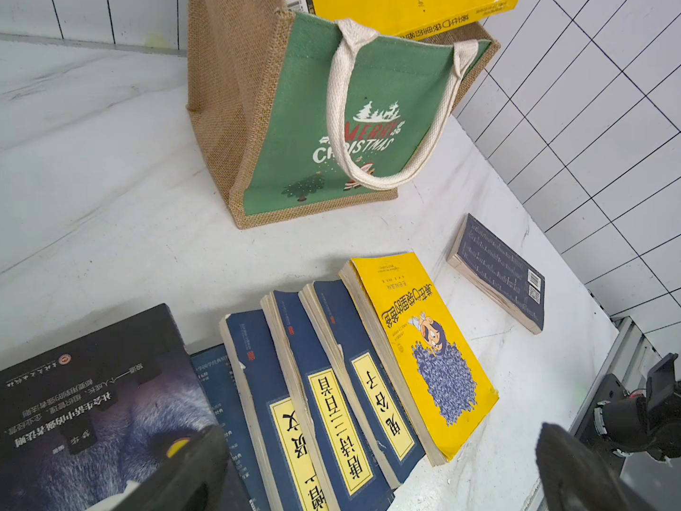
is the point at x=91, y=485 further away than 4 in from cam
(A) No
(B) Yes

B

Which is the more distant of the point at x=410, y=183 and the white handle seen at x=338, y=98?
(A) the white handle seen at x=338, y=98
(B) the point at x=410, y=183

B

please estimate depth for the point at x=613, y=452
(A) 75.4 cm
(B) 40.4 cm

B

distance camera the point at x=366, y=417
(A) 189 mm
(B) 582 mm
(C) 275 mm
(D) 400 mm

C

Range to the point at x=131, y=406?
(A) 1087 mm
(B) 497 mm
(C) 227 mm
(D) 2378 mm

C

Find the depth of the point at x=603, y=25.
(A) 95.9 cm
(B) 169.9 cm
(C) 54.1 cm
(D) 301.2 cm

C

